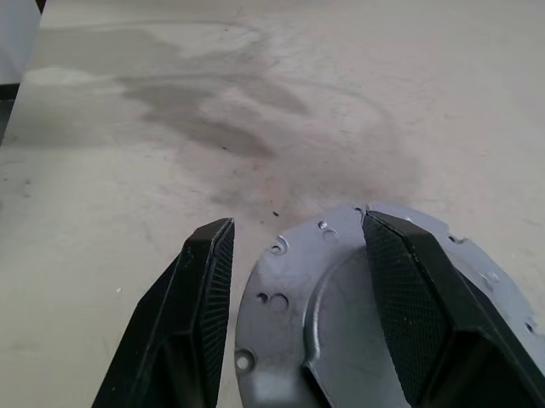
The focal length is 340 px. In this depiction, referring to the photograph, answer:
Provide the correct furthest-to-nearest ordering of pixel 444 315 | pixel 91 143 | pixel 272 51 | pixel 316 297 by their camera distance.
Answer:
pixel 272 51
pixel 91 143
pixel 316 297
pixel 444 315

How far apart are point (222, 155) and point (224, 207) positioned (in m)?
0.042

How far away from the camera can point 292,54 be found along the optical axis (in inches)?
11.54

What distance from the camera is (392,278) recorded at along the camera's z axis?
81 mm

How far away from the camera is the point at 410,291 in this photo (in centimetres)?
7.1

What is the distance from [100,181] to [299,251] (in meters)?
0.133

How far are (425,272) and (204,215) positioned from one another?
0.412 ft

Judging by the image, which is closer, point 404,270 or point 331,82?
point 404,270

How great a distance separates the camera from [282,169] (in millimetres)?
202

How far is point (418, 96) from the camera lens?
25.9 cm

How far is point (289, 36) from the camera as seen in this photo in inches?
12.34

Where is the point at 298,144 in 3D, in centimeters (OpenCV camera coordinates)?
(2.0, -3.9, 21.8)

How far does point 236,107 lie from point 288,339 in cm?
18.7

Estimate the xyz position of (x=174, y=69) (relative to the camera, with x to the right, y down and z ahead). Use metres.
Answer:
(-0.074, -0.108, 0.267)

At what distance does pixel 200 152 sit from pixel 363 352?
0.508 feet

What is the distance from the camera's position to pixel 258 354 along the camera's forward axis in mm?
83

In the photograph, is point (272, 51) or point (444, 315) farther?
point (272, 51)

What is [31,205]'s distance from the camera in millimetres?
172

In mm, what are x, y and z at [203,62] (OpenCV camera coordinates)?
(-53, -117, 277)

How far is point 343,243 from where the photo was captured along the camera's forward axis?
10.4 centimetres

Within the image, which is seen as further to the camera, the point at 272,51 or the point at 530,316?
the point at 272,51

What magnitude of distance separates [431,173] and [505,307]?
0.416ft

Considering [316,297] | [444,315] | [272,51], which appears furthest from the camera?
[272,51]
